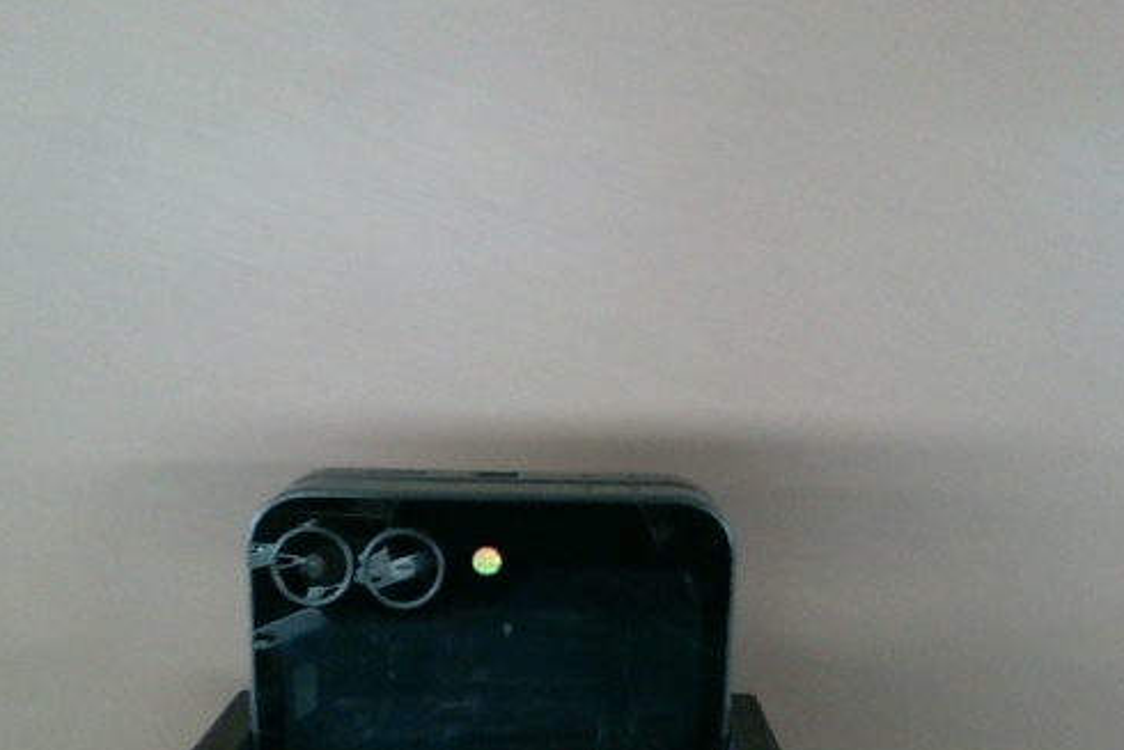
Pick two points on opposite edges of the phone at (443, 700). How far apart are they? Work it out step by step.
Actual span ≈ 7.1 cm
Endpoints: (255, 700), (726, 700)
Apparent span = 726 - 255 = 471 px
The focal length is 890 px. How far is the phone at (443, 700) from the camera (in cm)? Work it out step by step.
Distance from the camera = focal length × actual span / apparent span = 890 × 7.1 / 471 = 13.4 cm
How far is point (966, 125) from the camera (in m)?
0.198
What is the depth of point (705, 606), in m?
0.133
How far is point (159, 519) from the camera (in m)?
0.198
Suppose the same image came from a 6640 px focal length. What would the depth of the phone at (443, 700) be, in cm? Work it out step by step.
Distance from the camera = focal length × actual span / apparent span = 6640 × 7.1 / 471 = 100.1 cm
